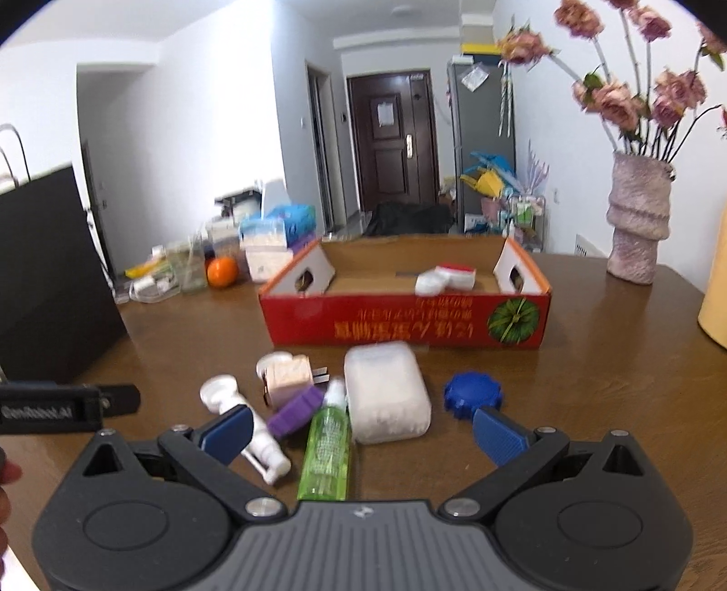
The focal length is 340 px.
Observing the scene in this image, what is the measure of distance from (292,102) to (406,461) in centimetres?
333.4

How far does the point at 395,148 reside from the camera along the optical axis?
14.038 feet

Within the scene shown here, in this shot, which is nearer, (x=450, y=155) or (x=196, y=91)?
(x=196, y=91)

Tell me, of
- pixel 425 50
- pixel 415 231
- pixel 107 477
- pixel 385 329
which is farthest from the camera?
pixel 425 50

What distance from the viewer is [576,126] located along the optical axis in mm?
1148

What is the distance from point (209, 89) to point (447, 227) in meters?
2.57

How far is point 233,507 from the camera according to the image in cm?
5.4

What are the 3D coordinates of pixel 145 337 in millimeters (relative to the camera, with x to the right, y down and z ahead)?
(-368, 14, 481)

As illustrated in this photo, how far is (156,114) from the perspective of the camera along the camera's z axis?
2463mm

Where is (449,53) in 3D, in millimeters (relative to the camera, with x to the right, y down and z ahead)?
(1133, -3695, 3317)

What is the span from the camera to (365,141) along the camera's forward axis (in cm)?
430.4

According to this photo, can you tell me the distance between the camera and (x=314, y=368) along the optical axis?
1.209 ft

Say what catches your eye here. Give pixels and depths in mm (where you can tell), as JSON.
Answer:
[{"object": "red-and-white brush", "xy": [448, 277]}, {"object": "red cardboard box", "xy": [409, 325], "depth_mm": 364}]

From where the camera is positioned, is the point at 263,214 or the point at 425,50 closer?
the point at 263,214

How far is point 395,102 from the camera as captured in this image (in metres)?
3.92

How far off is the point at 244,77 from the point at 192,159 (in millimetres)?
949

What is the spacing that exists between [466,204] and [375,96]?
96.42 inches

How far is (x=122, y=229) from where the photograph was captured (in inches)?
128.26
